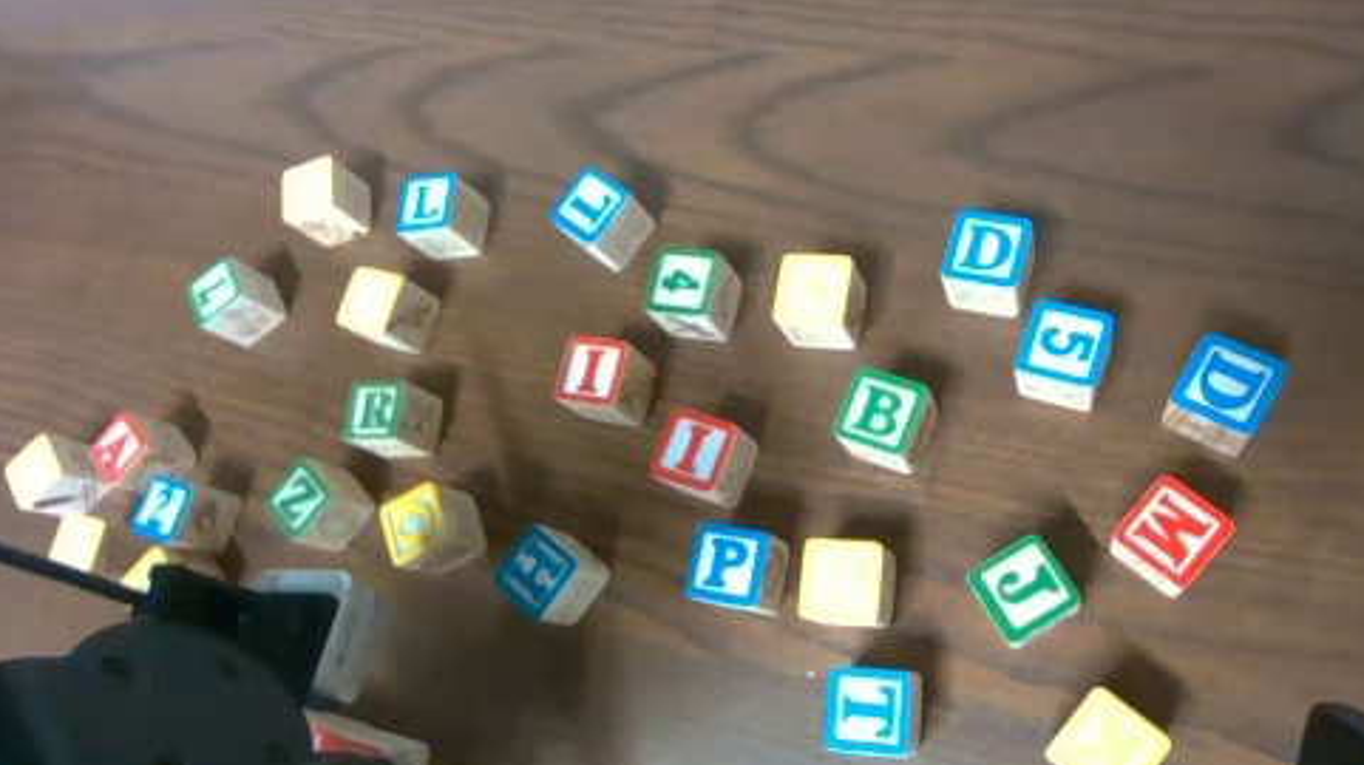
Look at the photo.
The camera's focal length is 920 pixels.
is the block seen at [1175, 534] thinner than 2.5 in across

yes

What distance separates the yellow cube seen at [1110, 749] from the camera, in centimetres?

30.6 cm

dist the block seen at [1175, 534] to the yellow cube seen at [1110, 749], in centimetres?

7.6 cm

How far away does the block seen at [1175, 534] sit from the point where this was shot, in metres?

0.315 m

